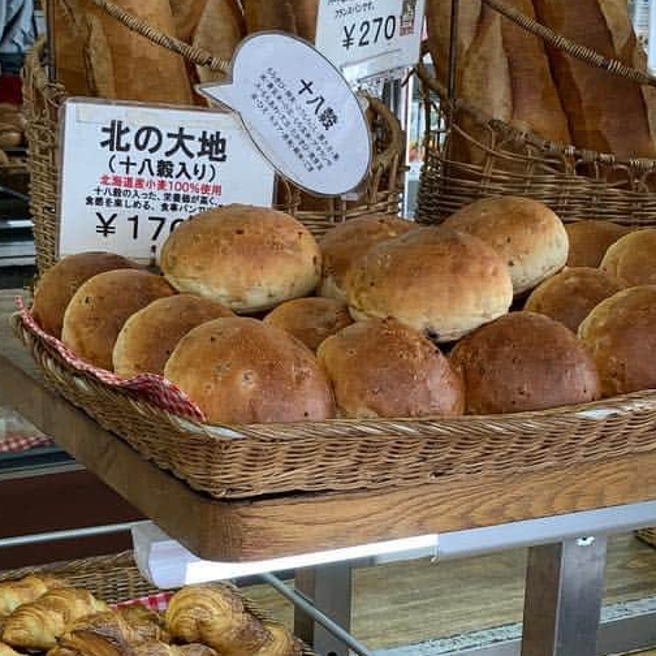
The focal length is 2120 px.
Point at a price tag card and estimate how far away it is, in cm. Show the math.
Position in the image: (150, 173)
Endpoints: (61, 189), (260, 155)
Apparent size = √((260 − 61)² + (189 − 155)²) = 202 px
True size ≈ 14.8 cm
Depth = focal length × true size / apparent size = 2120 × 14.8 / 202 = 155.3 cm
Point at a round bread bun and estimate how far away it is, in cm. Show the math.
Position in the image: (249, 374)
Endpoints: (171, 354), (333, 396)
Apparent size = √((333 − 171)² + (396 − 354)²) = 167 px
True size ≈ 10.5 cm
Depth = focal length × true size / apparent size = 2120 × 10.5 / 167 = 133.3 cm
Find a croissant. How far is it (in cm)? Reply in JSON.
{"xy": [237, 637], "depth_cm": 177.9}
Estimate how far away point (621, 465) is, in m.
1.429
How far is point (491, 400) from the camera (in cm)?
138.4
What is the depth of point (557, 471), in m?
1.408
